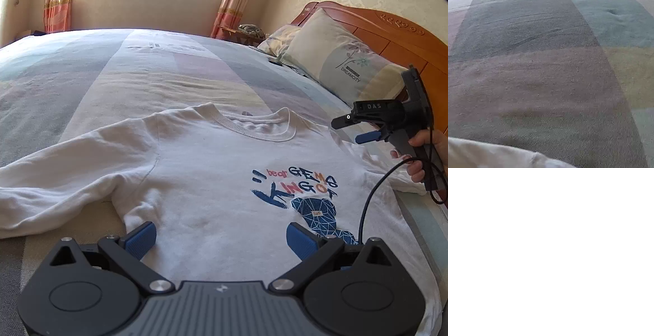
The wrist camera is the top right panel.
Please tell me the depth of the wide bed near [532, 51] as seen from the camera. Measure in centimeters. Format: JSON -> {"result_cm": 33}
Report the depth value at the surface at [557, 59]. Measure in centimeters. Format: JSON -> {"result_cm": 31}
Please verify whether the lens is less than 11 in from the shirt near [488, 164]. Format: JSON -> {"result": true}
